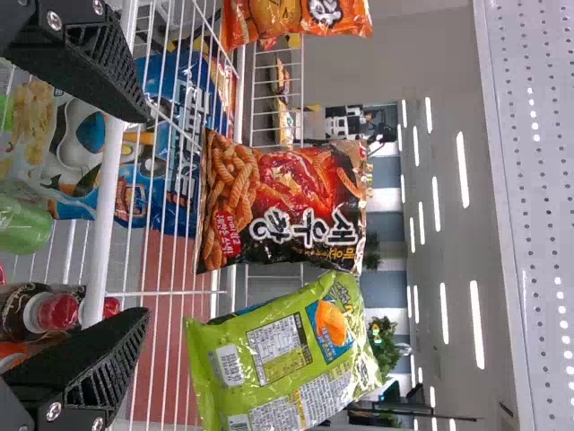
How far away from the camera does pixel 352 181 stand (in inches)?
16.92

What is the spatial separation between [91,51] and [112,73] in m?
0.013

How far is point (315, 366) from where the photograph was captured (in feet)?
1.259

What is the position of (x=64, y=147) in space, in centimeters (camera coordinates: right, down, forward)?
(-28.4, -8.2, 43.8)

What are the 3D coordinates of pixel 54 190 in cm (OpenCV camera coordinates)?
(-29.4, -2.8, 43.6)

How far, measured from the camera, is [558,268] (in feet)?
1.243

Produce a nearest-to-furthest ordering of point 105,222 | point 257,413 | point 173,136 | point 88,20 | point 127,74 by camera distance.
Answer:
point 88,20 < point 127,74 < point 105,222 < point 257,413 < point 173,136

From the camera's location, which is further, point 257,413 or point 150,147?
point 150,147

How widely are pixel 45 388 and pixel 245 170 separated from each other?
0.316m

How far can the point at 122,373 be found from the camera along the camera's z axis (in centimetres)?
11.9

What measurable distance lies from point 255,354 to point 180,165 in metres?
0.256

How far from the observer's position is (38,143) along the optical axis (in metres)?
0.437

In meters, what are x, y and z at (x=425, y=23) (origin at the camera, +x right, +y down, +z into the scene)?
(0.642, -0.907, 1.672)

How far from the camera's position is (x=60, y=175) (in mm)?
432

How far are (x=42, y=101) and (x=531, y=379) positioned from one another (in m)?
0.661

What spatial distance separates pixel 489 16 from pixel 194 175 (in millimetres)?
453

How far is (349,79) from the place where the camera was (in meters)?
2.264

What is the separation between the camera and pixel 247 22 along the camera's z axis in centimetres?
48.2

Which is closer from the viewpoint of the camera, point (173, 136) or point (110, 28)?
point (110, 28)

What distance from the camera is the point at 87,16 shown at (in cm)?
10.7

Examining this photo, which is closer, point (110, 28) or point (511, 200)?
point (110, 28)

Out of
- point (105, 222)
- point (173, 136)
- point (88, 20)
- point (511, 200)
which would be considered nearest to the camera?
point (88, 20)
